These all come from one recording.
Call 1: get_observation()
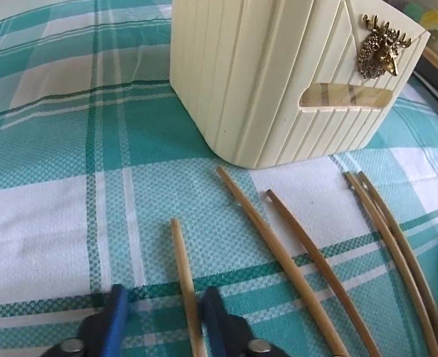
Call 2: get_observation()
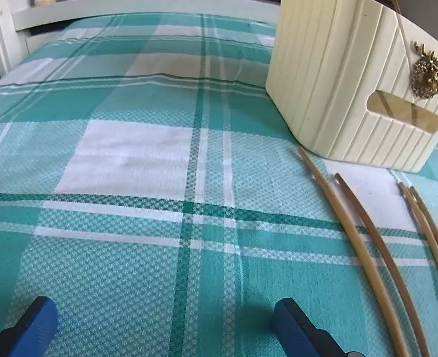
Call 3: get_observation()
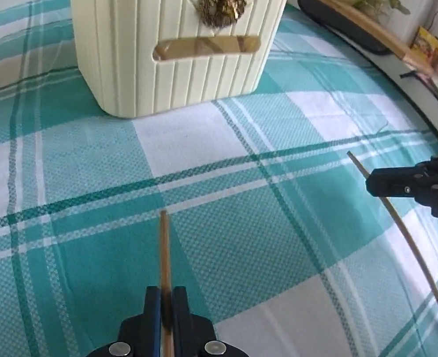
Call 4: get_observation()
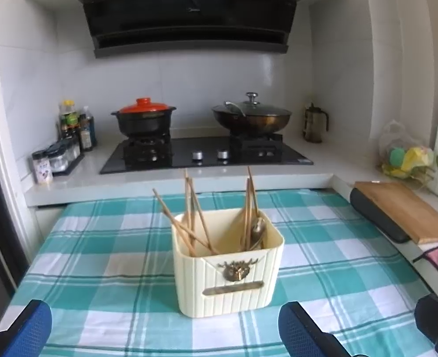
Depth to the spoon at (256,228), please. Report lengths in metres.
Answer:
0.455 m
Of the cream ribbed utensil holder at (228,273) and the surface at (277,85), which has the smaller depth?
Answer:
the cream ribbed utensil holder at (228,273)
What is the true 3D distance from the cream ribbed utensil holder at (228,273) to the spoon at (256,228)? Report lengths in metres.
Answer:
0.115 m
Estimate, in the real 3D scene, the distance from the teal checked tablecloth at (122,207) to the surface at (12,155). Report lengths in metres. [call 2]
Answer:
0.103 m
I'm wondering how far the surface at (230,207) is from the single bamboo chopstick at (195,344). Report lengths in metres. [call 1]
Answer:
0.076 m
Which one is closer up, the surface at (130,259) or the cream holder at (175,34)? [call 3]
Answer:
the surface at (130,259)
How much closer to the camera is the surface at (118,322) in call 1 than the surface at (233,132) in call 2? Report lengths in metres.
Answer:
0.115 m
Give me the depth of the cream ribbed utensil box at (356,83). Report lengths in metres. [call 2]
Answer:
0.155 m
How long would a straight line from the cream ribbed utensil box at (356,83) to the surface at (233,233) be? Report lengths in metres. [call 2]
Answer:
0.125 m
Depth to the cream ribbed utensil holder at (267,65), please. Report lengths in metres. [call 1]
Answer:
0.118 m
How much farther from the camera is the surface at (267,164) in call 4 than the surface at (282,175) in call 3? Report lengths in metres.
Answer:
0.725 m
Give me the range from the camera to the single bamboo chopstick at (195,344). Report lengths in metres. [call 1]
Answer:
0.102 m
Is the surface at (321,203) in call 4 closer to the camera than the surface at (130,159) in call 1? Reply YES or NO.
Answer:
NO
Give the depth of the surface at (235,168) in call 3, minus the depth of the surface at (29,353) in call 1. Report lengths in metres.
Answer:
0.114 m
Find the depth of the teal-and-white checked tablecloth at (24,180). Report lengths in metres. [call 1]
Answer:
0.138 m
